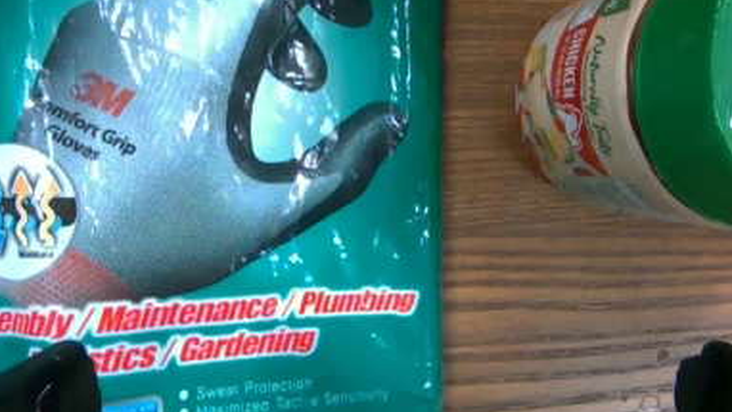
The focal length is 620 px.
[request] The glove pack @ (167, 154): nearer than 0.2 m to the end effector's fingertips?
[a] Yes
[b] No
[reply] a
